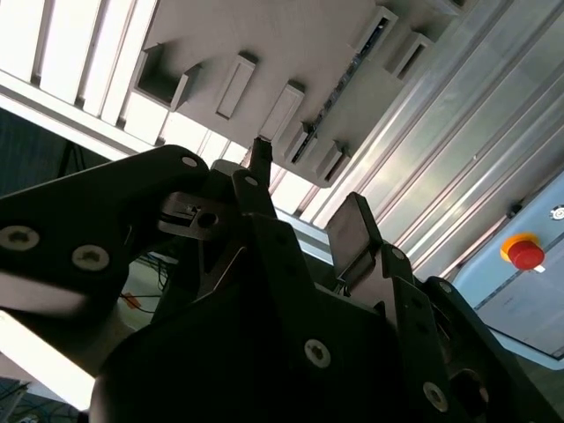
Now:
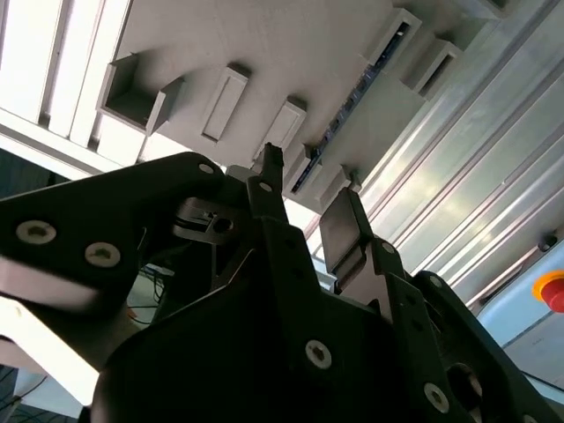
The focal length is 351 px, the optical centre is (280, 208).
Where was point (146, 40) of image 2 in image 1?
[170, 33]
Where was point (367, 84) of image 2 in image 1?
[354, 69]
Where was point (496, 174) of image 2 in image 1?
[467, 149]
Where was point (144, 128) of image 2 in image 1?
[169, 105]
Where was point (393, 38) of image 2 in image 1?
[375, 30]
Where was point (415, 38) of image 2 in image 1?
[394, 31]
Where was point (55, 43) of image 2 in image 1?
[92, 35]
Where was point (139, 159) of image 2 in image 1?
[159, 136]
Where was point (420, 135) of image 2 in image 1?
[401, 115]
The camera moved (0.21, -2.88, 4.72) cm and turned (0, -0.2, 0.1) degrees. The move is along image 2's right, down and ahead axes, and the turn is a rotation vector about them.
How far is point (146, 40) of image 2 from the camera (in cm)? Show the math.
In image 1: (170, 33)
Lens distortion: small
With the camera's turn undone = (170, 33) rotated by (0, 0.2, -0.1) degrees = (171, 33)
Shift in x = 171 - 146 = 25 px
Pixels from centre = 171 - 280 = -109 px
Depth = (focal length * move right - pixels from centre * move ahead) / shift = (351 * 0.21 - (-109) * 4.72) / 25 = (73.71 - (-514.48)) / 25 = 588.19 / 25 = 23.5 cm
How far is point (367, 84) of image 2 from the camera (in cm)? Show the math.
In image 1: (354, 69)
Lens distortion: small
With the camera's turn undone = (354, 69) rotated by (0, 0.2, -0.1) degrees = (355, 69)
Shift in y = 69 - 84 = -15 px
Pixels from centre = 69 - 208 = -139 px
Depth = (focal length * move down - pixels from centre * move ahead) / shift = (351 * (-2.88) - (-139) * 4.72) / (-15) = (-1010.88 - (-656.08)) / (-15) = -354.8 / (-15) = 23.7 cm
